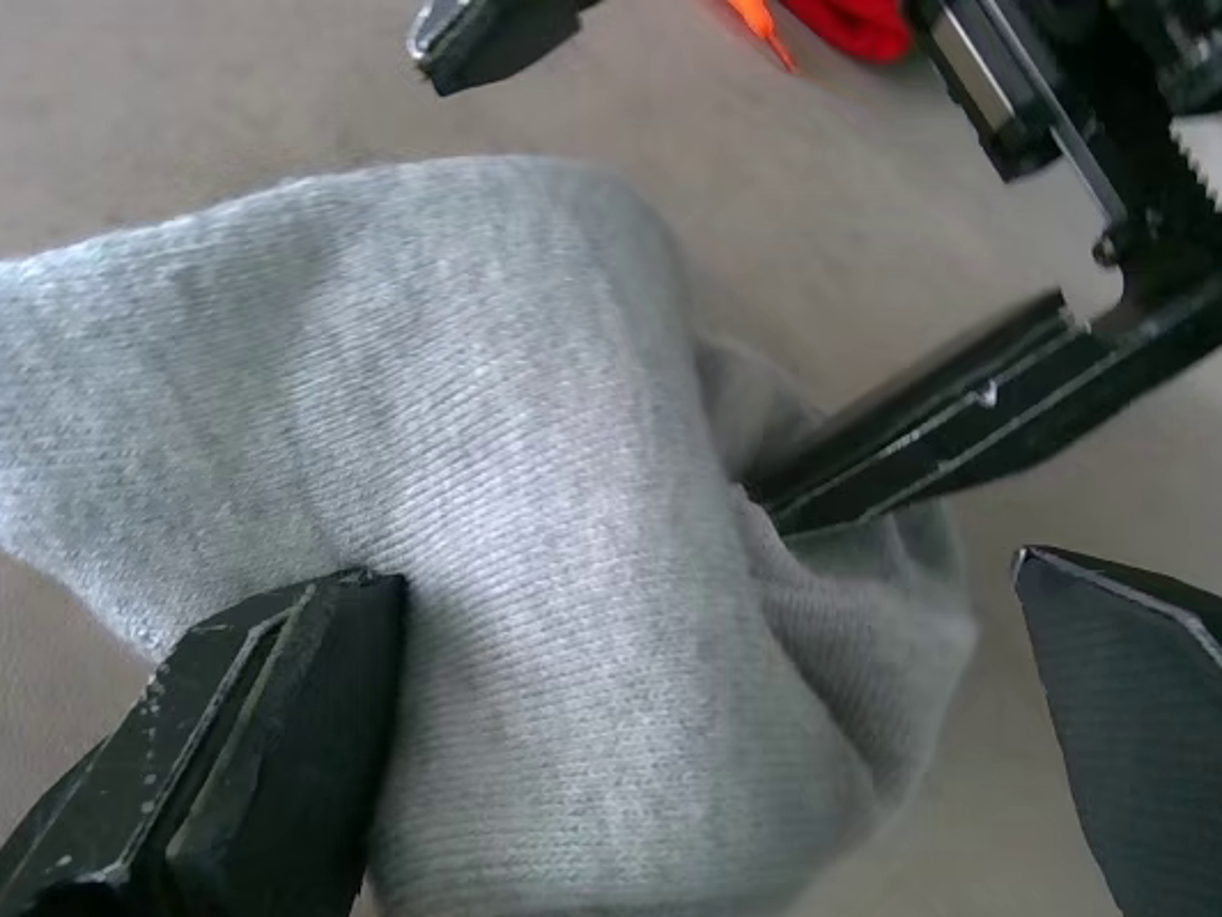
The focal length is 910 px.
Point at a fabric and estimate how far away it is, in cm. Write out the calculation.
Pixel: (435, 373)
Edges: (161, 225), (823, 863)
Size in pixels = √((823 - 161)² + (863 - 225)²) = 919 px
Real size ≈ 8.8 cm
Distance from the camera = focal length × real size / size in pixels = 910 × 8.8 / 919 = 8.7 cm
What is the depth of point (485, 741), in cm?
8.2
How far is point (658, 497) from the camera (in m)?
0.085
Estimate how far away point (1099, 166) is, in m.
0.117
